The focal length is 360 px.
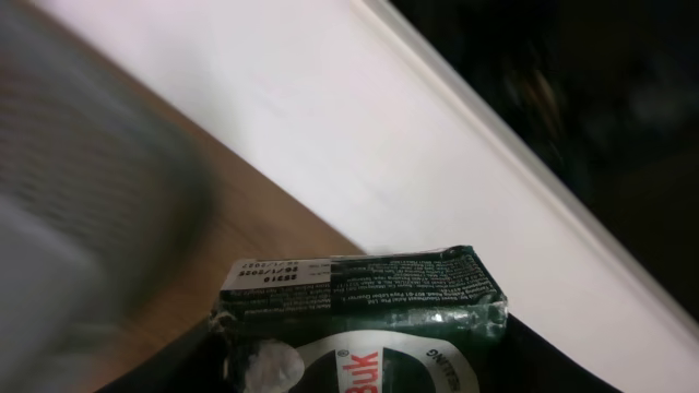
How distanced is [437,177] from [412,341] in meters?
0.55

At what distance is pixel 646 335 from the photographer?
72.1 cm

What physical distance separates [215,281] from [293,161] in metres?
0.25

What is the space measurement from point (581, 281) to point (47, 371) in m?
0.81

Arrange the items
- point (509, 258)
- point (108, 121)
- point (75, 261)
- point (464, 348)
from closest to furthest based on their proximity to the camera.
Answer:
point (464, 348), point (75, 261), point (108, 121), point (509, 258)

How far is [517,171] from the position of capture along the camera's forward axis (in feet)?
1.83

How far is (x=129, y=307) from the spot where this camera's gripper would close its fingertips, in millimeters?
480

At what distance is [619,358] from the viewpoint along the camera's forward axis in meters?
0.79

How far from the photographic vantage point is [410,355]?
7.3 centimetres

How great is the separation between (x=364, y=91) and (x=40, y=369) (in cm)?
50.8

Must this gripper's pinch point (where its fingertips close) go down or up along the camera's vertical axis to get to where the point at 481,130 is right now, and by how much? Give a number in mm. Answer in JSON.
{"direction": "up", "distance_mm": 134}

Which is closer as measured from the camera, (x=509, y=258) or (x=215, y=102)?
(x=215, y=102)

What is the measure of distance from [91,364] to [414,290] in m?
0.49

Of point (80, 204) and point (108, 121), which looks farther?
point (108, 121)

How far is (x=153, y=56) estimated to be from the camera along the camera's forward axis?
0.59 meters

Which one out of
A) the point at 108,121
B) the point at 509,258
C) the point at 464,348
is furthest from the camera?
the point at 509,258

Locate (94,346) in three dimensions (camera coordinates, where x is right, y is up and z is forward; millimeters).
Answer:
(-309, -179, 419)

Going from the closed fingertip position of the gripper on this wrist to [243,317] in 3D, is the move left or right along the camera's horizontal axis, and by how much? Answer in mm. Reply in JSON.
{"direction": "left", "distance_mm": 21}

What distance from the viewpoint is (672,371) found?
2.545ft

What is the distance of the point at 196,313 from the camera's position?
507mm

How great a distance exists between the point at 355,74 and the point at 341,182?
209mm

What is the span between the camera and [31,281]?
1.285ft

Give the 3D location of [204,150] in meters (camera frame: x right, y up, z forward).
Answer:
(-0.269, 0.086, 0.644)

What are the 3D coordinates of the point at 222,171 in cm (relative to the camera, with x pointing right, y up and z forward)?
(-23.8, 4.6, 64.6)

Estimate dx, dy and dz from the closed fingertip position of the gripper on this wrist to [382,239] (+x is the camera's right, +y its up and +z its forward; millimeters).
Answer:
(63, -54, 637)

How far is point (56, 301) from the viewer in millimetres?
396
